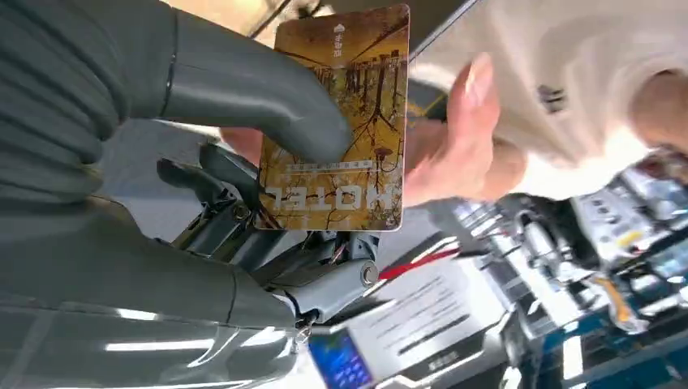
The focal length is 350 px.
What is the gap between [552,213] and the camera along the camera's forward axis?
171.2 centimetres

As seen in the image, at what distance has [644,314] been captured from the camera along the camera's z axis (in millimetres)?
1534

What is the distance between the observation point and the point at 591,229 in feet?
5.244

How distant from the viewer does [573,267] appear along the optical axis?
1624 millimetres

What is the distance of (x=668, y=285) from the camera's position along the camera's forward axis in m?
1.518

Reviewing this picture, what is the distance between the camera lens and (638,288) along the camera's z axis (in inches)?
62.52

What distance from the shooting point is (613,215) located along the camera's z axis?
5.225 ft

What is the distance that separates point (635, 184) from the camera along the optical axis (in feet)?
5.458

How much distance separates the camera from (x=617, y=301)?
5.207ft
